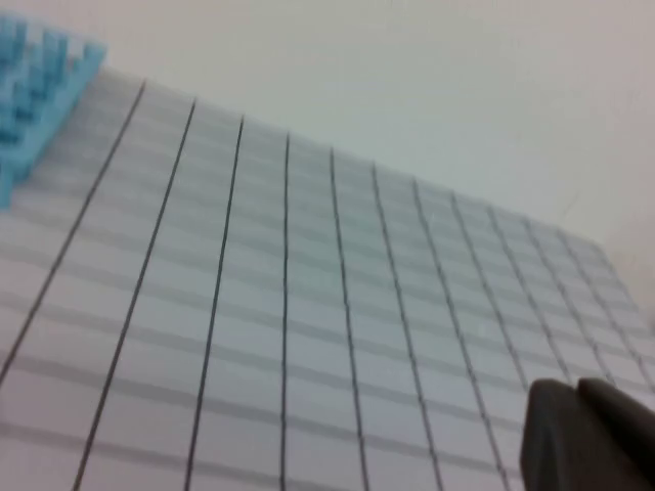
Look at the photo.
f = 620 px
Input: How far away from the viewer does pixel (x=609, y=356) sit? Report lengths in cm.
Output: 55.1 cm
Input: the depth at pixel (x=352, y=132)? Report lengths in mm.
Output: 637 mm
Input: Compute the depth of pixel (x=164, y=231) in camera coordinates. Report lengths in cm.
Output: 43.6 cm
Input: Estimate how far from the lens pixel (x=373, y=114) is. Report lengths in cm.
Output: 62.6 cm
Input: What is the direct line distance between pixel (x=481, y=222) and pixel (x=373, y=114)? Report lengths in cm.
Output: 16.3 cm
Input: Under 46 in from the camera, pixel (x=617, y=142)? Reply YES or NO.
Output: YES
